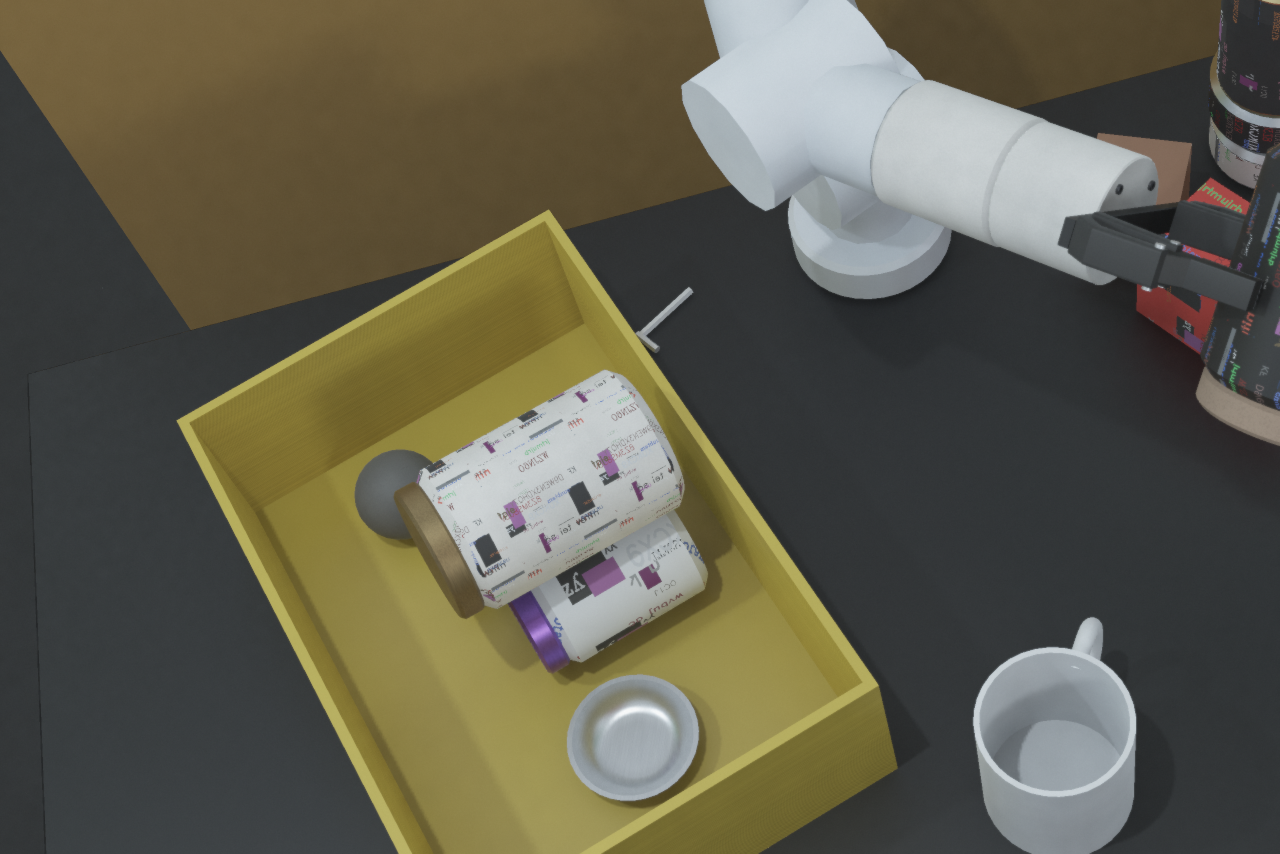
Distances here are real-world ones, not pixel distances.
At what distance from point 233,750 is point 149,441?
241 mm

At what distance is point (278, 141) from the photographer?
178.0 centimetres

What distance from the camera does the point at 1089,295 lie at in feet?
4.414

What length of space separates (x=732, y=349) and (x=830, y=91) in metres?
0.349

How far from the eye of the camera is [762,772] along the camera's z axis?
1.119m

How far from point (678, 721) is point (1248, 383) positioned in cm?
44.7

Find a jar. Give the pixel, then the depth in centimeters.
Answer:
(611,593), 122.9 centimeters

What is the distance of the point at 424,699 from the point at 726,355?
0.968 feet

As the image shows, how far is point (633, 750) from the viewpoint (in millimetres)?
1241

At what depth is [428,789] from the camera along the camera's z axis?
1.257 metres

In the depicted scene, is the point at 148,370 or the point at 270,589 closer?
the point at 270,589

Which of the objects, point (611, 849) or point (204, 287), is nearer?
point (611, 849)

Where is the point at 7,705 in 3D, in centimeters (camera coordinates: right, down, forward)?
(-69.4, 30.5, 232.8)

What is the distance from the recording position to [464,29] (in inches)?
67.29

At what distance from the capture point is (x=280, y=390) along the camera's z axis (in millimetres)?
1299

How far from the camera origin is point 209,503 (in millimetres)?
1392

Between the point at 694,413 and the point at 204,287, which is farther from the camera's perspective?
the point at 204,287

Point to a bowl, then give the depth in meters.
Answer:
(632, 737), 1.245 meters

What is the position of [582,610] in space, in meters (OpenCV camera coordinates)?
(-0.033, 0.106, 1.227)
